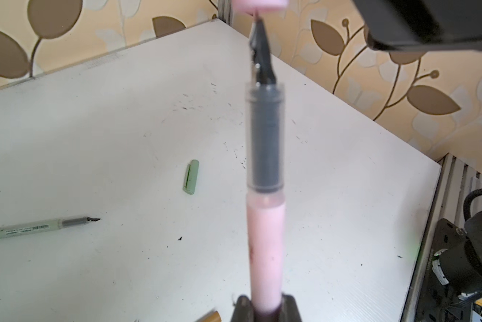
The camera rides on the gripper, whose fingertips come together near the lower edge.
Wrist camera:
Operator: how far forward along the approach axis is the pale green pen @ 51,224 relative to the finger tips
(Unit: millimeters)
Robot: The pale green pen @ 51,224 is 179 mm ahead.
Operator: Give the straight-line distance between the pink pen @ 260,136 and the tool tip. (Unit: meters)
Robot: approx 0.065 m
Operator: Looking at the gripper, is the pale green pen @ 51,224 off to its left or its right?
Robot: Going by the photo, left.
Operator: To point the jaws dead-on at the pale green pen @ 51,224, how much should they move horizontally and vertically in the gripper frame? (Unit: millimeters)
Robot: Move the gripper 267 mm to the left and 105 mm down.
